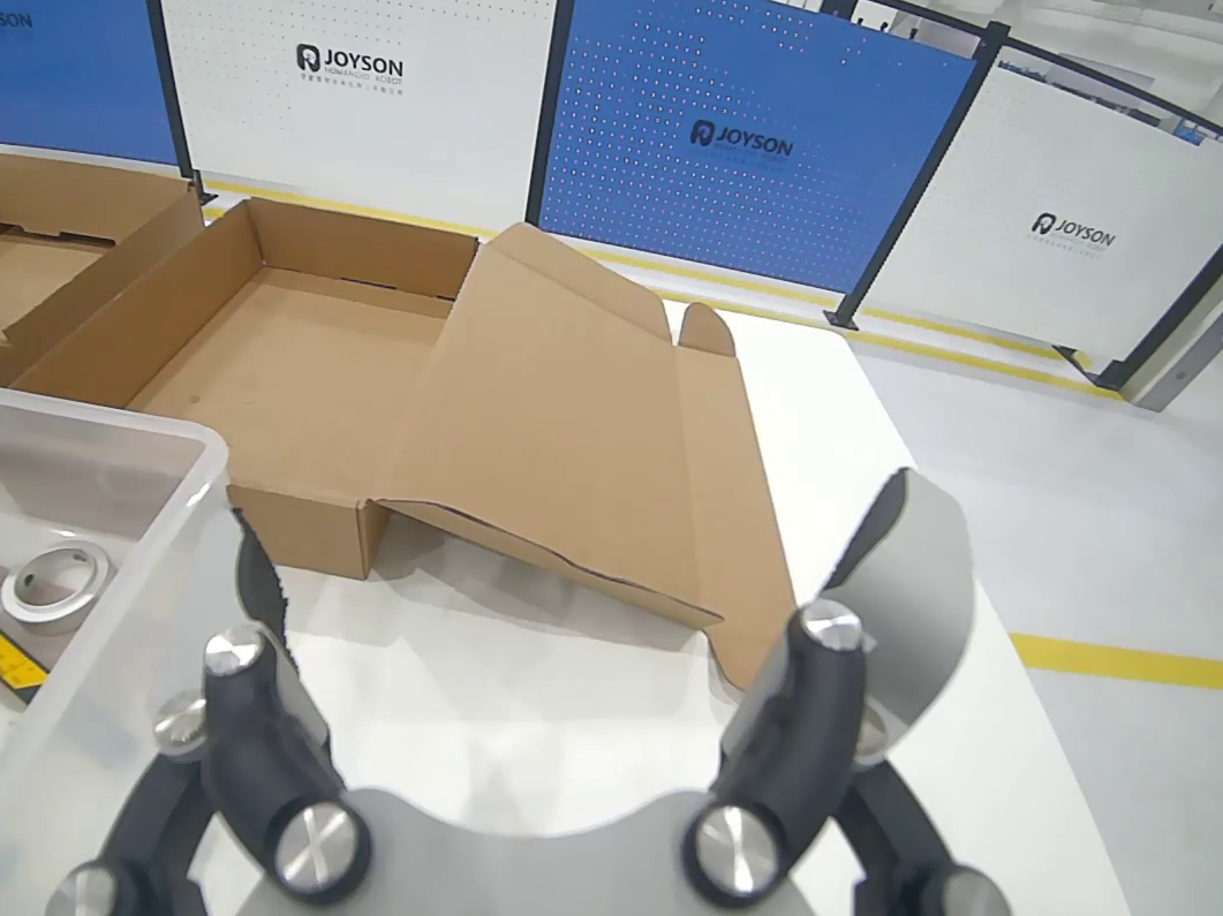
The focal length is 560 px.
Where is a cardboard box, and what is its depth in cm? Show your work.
Location: (536, 418)
Opposite edges: (97, 313), (768, 491)
Size in pixels = sqrt((768 - 97)**2 + (491 - 313)**2) = 694 px
Physical size ~ 47.9 cm
Depth = focal length * physical size / size in pixels = 560 * 47.9 / 694 = 38.7 cm
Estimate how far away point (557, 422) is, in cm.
36.7
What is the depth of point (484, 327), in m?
0.40
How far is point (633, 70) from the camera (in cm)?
194.4
